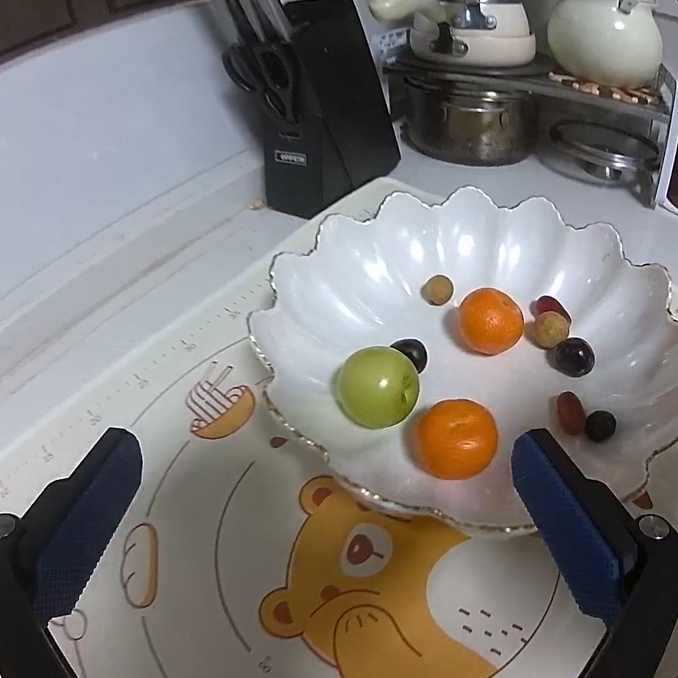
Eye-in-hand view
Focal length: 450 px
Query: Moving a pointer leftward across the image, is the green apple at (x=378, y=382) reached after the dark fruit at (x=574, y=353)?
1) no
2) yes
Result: 2)
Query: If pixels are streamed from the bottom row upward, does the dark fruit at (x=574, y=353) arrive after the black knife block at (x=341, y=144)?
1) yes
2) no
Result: 2)
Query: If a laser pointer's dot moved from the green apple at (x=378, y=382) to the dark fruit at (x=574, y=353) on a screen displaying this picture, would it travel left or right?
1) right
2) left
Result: 1)
